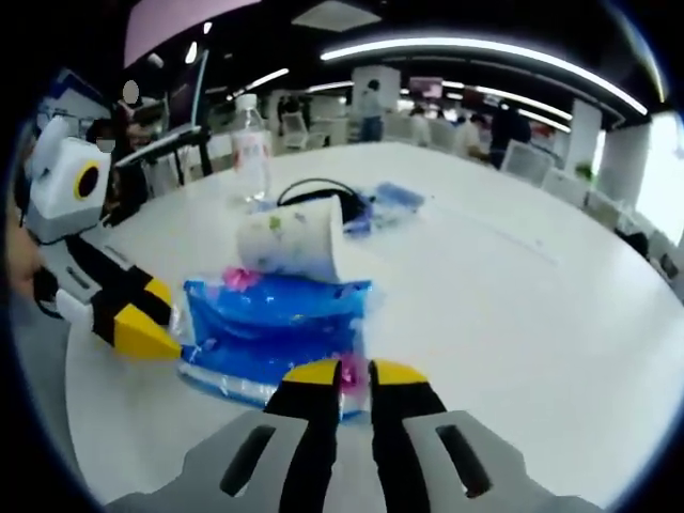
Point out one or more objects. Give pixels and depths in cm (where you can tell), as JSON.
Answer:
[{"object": "cup", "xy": [290, 243], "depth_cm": 15.9}, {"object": "packet", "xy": [273, 321]}]

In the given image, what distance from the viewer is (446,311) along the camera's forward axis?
166 mm

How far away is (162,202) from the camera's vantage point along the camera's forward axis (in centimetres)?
37.8

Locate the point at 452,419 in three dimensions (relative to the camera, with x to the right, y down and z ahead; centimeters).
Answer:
(3.2, 5.0, 5.4)

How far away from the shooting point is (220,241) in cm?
24.2

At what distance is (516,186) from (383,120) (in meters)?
2.71

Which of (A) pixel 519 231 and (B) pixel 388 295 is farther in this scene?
(A) pixel 519 231

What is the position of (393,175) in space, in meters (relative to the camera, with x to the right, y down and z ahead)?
(0.090, -0.186, 0.463)

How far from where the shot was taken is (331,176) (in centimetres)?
44.2

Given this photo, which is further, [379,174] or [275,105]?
[275,105]

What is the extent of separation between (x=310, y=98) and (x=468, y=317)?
588.7 centimetres

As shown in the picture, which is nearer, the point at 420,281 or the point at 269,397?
the point at 269,397

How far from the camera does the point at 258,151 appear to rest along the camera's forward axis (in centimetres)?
29.6

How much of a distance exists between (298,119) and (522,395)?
3.25 meters

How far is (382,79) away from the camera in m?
3.95

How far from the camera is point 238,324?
0.409ft

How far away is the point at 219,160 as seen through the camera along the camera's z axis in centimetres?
160.0

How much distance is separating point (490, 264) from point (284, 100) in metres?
5.89
